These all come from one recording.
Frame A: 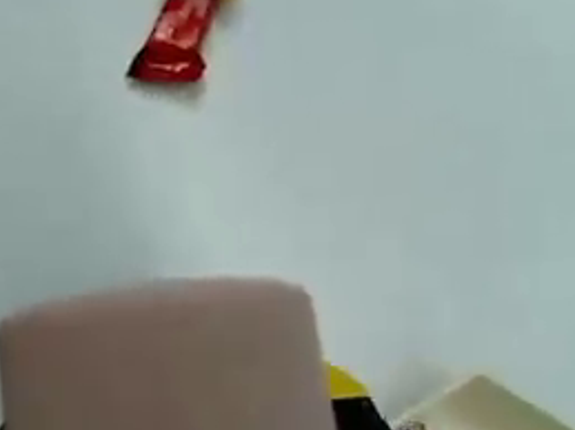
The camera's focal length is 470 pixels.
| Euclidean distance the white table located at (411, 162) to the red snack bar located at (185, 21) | 13 cm. |
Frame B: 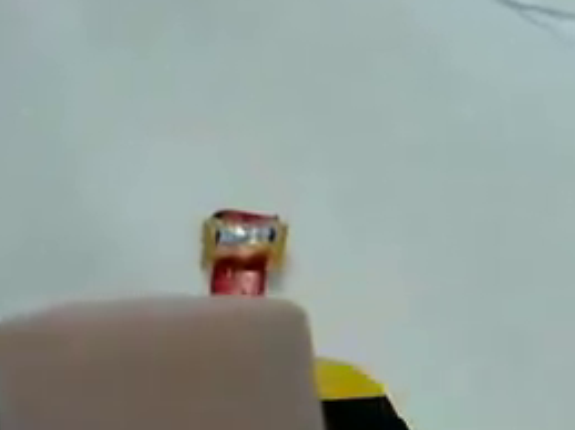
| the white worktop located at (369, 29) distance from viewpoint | 35 cm. |
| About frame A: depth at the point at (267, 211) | 20 cm. |
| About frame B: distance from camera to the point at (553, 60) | 33 cm. |
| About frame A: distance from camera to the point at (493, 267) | 20 cm. |
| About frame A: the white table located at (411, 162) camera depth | 22 cm. |
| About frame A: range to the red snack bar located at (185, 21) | 21 cm. |
